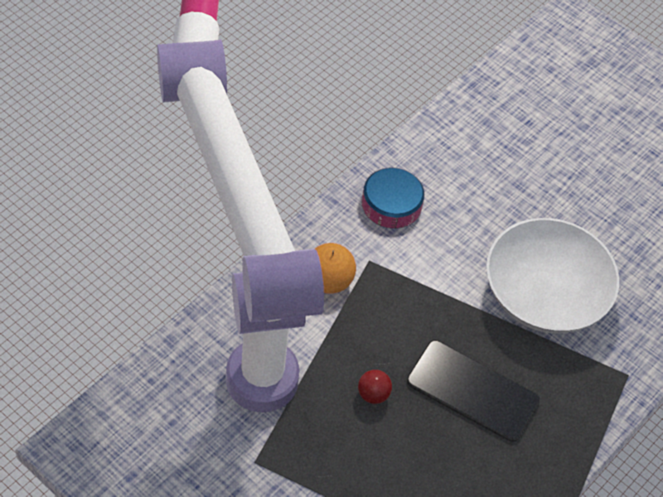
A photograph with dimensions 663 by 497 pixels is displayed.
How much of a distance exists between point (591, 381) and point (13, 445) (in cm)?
107.3

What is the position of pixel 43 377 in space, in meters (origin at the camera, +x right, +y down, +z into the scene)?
(-0.509, 0.228, 2.493)

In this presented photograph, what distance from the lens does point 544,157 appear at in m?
2.030

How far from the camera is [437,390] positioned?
1.792 metres

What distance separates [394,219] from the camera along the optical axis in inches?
75.42

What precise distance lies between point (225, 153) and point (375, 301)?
1.288 feet

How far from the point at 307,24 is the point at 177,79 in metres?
1.401

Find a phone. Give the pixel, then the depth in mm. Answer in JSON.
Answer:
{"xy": [473, 390], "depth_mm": 1796}

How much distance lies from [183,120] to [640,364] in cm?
128.2

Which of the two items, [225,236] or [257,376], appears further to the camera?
[225,236]

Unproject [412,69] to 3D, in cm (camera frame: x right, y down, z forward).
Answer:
(17.0, -37.8, 296.5)

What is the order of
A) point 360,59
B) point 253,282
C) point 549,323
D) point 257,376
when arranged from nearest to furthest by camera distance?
point 253,282, point 257,376, point 549,323, point 360,59

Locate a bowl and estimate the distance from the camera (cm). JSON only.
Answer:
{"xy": [552, 275], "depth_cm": 191.2}

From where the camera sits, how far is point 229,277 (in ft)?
6.150

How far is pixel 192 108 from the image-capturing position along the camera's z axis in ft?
5.312

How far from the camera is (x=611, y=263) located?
6.137 ft

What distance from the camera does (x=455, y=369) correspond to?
5.942 feet

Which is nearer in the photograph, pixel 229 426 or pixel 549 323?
pixel 229 426

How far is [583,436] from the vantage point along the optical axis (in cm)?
178.2
